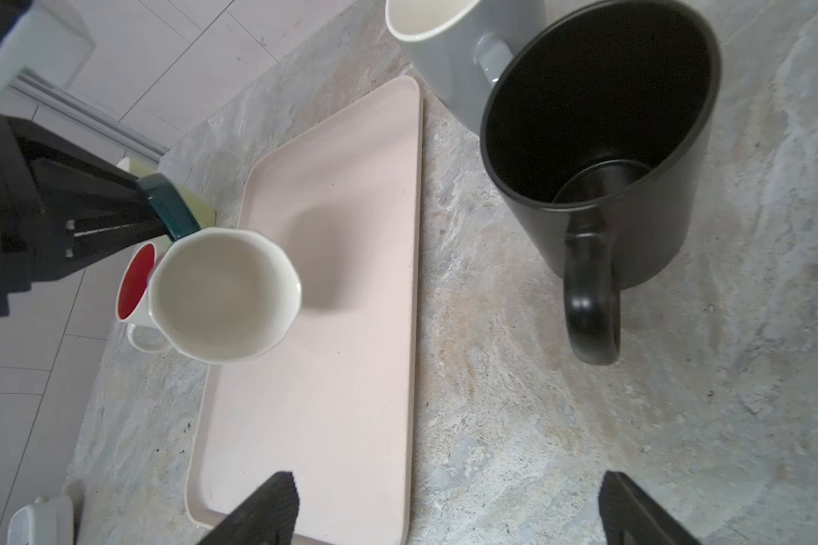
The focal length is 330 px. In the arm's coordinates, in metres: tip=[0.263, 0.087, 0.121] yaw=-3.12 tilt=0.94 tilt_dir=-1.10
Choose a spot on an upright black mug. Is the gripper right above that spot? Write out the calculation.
Upright black mug: at (605, 134)
Spot straight below the gripper: (552, 458)
Error right in the image ≈ 0.053 m
Error up in the image ≈ 0.156 m
Image right, in the arm's axes = (cos(yaw), sin(yaw)) = (cos(-3.12), sin(-3.12)) = (-1.000, -0.022)
Image up, in the arm's axes = (-sin(yaw), cos(yaw)) = (0.022, -1.000)
Move = error right × image right + error up × image up = 0.053 × (-1.000, -0.022) + 0.156 × (0.022, -1.000) = (-0.050, -0.157) m
New position = tip + move = (0.263, 0.087) + (-0.050, -0.157) = (0.213, -0.070) m
Length of the move = √((-0.050)² + (-0.157)²) = 0.165 m
Lined up (within 0.02 m)? 0.165 ≥ 0.02, so no
